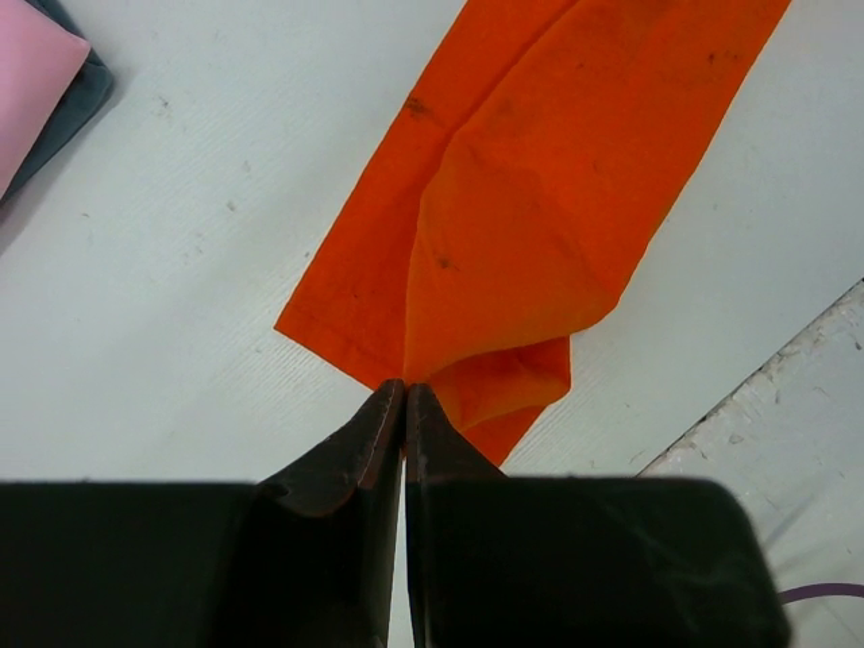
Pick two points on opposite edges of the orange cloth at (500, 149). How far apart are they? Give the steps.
Actual span ≈ 19.0 cm
Edge pixels: (410, 97), (649, 236)
Span in the image = √((649 - 410)² + (236 - 97)²) = 276 px
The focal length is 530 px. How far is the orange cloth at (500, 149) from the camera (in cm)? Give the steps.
Distance = focal length · actual span / span in the image = 530 · 19.0 / 276 = 36.5 cm
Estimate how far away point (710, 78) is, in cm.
35.6
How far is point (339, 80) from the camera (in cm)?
36.2
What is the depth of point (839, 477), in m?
0.37
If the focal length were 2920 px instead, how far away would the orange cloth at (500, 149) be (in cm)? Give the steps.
Distance = focal length · actual span / span in the image = 2920 · 19.0 / 276 = 201.0 cm
